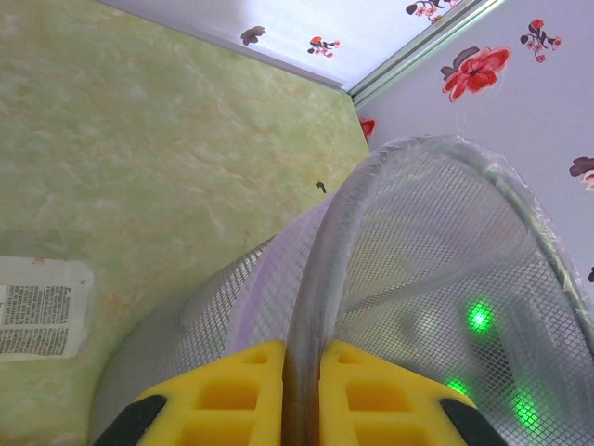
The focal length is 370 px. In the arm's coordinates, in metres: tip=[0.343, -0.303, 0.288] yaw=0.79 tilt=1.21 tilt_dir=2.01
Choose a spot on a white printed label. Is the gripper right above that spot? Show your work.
White printed label: at (37, 307)
Going straight down, the gripper lands at: (301, 336)
Offset right in the picture ≈ -0.042 m
Offset up in the picture ≈ 0.048 m
Picture right, in the arm's axes = (cos(yaw), sin(yaw)) = (cos(0.79), sin(0.79)) = (0.704, 0.710)
Picture up, in the arm's axes = (-sin(yaw), cos(yaw)) = (-0.710, 0.704)
Move = offset right × picture right + offset up × picture up = -0.042 × (0.704, 0.710) + 0.048 × (-0.710, 0.704) = (-0.064, 0.004) m
New position = tip + move = (0.343, -0.303) + (-0.064, 0.004) = (0.279, -0.299) m
Length of the move = √((-0.064)² + 0.004²) = 0.064 m
Lined up (within 0.02 m)? 0.064 ≥ 0.02, so no
